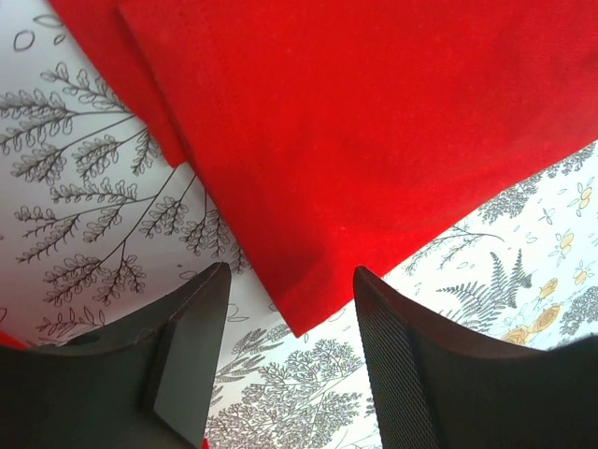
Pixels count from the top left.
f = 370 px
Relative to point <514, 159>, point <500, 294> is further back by 7.7 cm.
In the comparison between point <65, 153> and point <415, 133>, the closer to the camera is point <65, 153>.
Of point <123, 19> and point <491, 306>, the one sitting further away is point <491, 306>.
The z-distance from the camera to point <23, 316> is 13.5 cm.
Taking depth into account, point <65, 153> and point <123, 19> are 4.5 cm apart.
